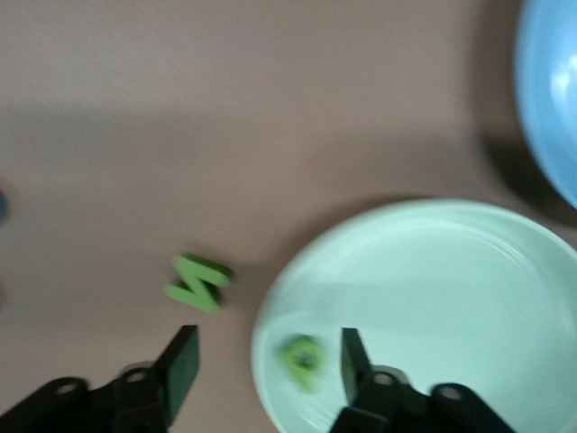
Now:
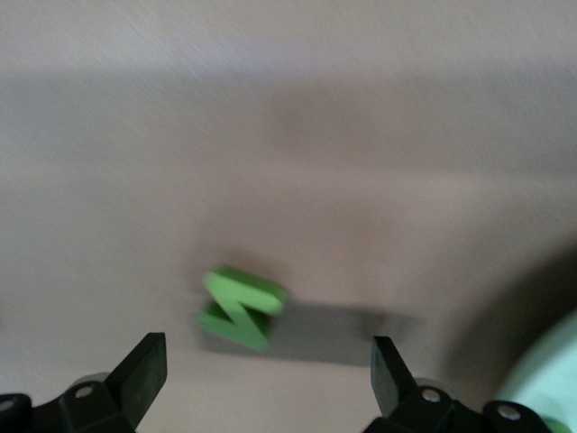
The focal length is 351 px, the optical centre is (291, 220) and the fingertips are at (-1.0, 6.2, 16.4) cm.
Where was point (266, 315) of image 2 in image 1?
[216, 286]
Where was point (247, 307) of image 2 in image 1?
[203, 281]
